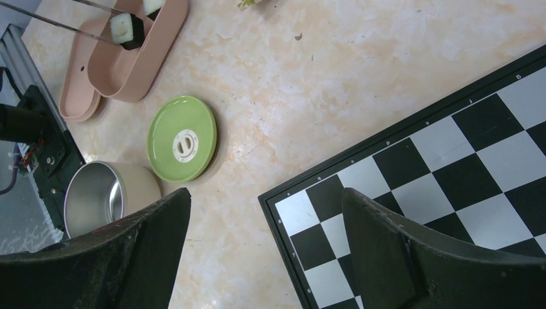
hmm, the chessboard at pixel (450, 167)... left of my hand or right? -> right
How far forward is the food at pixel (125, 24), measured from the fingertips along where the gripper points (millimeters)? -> 321 mm
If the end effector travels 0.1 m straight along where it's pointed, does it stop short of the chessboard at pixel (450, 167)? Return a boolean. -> false
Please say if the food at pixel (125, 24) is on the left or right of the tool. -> left
